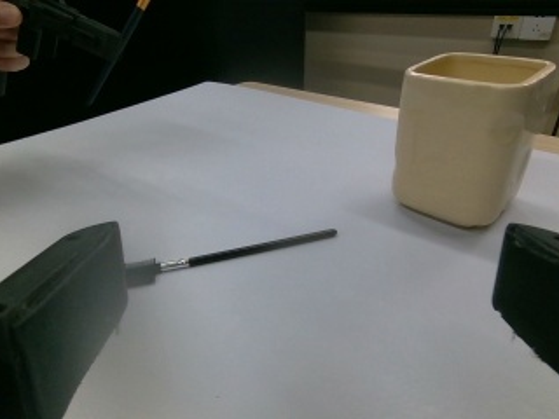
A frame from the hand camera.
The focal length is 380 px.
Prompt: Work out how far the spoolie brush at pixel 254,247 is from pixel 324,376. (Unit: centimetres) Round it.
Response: 11 cm.

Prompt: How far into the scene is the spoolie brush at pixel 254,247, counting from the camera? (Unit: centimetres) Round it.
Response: 29 cm.

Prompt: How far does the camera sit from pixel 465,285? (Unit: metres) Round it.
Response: 0.24 m.

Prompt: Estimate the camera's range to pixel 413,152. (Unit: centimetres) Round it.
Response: 29 cm.

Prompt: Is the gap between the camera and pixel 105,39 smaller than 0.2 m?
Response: No.

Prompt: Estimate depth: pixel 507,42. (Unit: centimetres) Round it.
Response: 127 cm.

